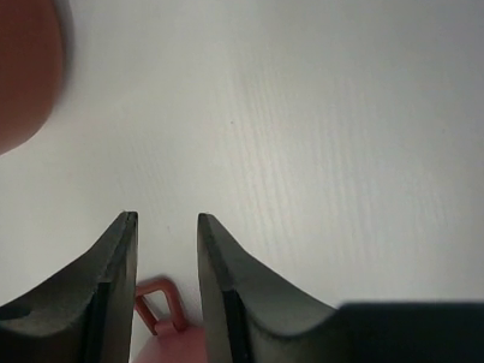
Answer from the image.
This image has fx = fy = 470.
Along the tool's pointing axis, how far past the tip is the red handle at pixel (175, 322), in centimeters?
3.9 centimeters

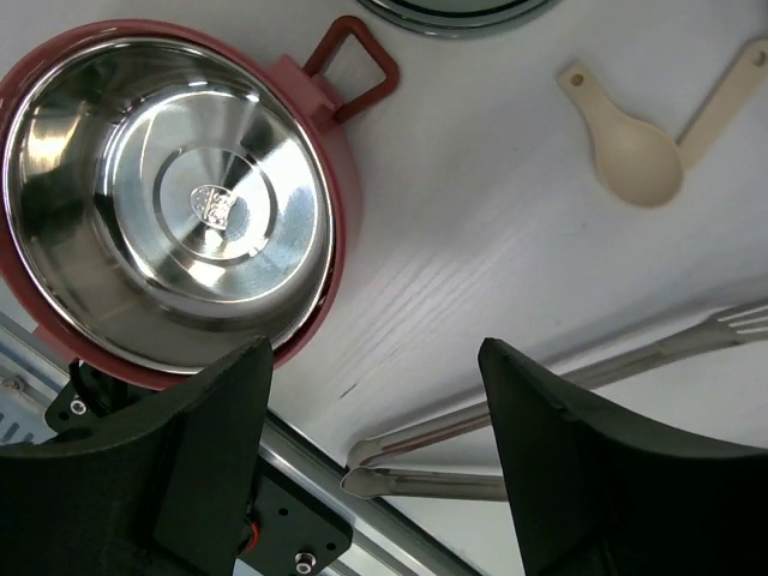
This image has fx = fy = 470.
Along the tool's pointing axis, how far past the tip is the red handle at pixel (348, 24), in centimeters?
14.2 centimeters

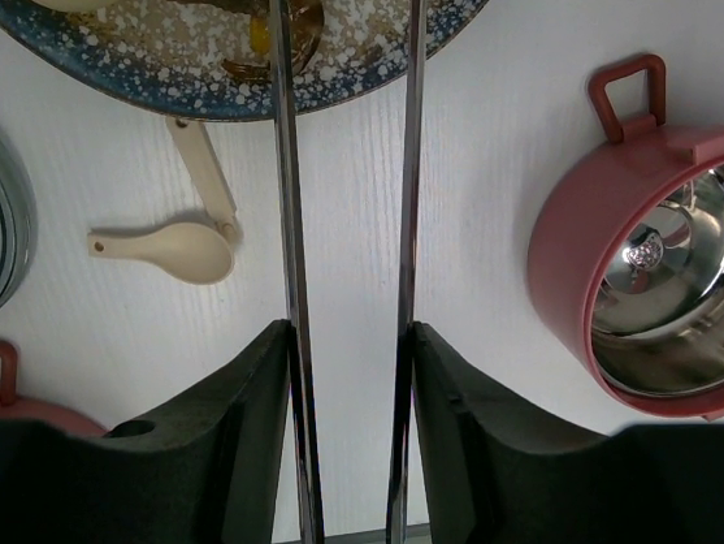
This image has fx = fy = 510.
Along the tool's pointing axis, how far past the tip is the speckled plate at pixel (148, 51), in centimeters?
13.2 centimeters

